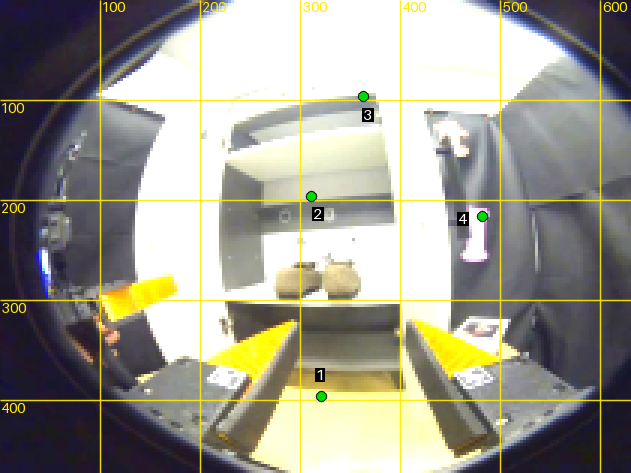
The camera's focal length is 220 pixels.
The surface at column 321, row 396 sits 40.0 cm from the camera.
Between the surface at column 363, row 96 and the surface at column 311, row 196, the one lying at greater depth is the surface at column 311, row 196.
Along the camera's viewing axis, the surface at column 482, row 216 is 75.8 cm out.
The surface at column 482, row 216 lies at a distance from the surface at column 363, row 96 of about 79.5 cm.
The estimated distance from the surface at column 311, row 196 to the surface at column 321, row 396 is 73.4 cm.
